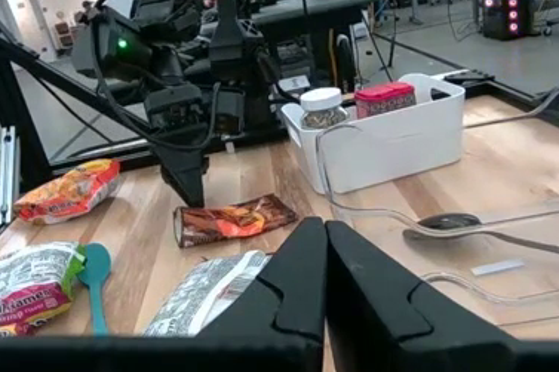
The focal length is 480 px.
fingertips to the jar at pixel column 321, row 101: 41.7 cm
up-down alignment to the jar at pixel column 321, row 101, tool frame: down by 6.9 cm
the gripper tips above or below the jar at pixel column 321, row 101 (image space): below
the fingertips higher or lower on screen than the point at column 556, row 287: higher
